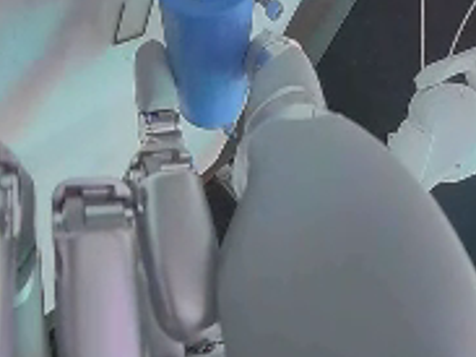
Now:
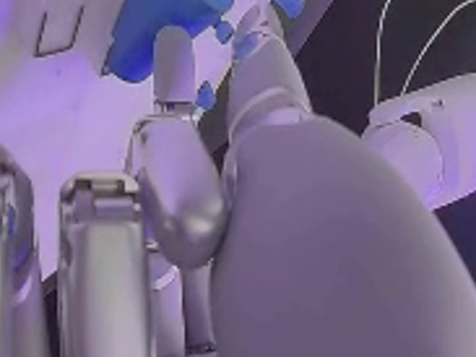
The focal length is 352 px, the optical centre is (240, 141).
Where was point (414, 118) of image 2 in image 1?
[460, 78]
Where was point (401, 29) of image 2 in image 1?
out of view
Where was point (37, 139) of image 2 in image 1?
[111, 120]
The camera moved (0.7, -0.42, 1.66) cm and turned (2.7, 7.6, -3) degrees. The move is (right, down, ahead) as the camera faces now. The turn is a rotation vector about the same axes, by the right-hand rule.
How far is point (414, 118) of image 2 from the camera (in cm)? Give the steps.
Same point in image 1: (460, 78)
Lens distortion: too large to triangulate
Estimated depth ≈ 34.9 cm
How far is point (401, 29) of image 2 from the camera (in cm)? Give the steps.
Same point in image 1: out of view, so can't triangulate
Estimated depth ≈ 70.7 cm
